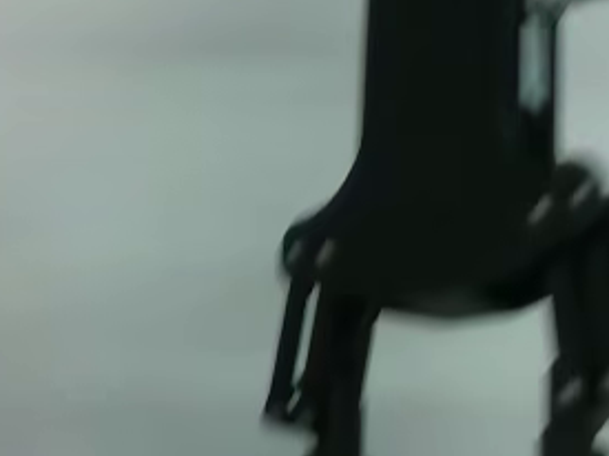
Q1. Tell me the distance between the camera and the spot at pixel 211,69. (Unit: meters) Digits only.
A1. 0.652

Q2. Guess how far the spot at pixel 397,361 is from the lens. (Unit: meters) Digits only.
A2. 0.495

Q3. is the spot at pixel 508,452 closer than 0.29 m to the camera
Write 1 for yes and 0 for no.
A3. 0

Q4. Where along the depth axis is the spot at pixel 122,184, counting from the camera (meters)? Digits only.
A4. 0.593

